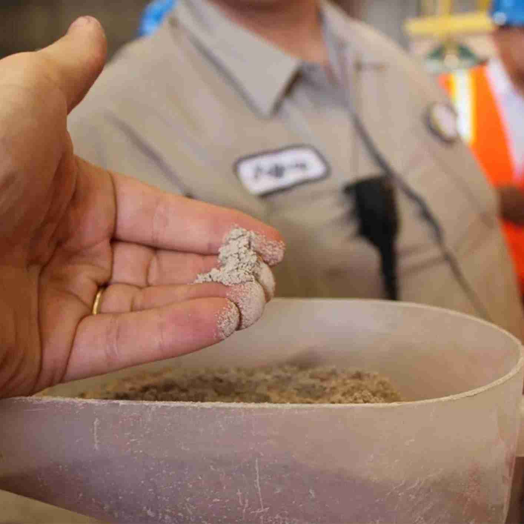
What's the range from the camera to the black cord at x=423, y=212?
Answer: 1150 mm
